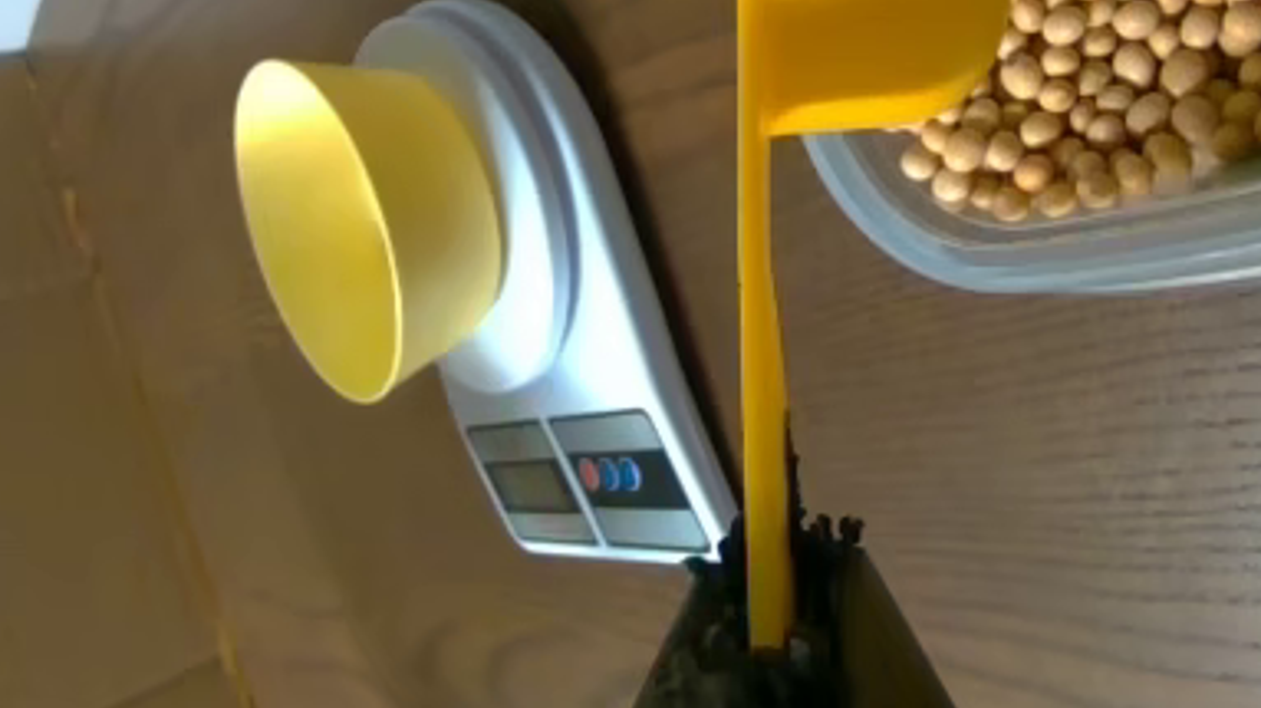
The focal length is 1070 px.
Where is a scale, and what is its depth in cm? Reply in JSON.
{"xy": [561, 377], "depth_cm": 38.7}
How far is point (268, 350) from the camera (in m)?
0.700
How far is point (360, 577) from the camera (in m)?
0.687
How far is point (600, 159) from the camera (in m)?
0.353
